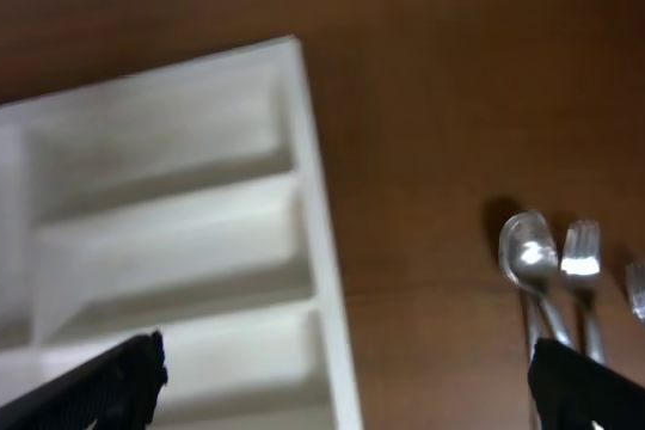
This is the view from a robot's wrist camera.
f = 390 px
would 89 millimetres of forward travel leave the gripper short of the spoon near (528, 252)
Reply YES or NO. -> YES
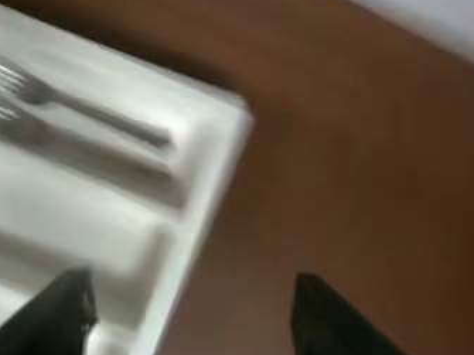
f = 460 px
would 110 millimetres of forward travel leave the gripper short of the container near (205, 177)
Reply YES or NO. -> YES
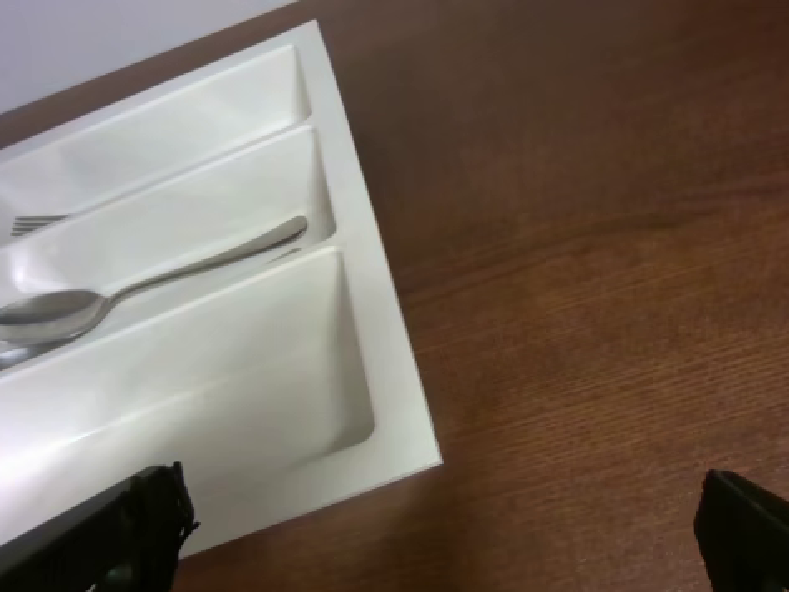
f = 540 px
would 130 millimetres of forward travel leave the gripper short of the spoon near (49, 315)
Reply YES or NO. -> YES
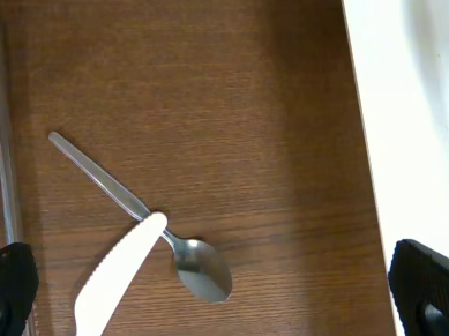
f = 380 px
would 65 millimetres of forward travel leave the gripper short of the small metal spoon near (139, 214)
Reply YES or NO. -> YES
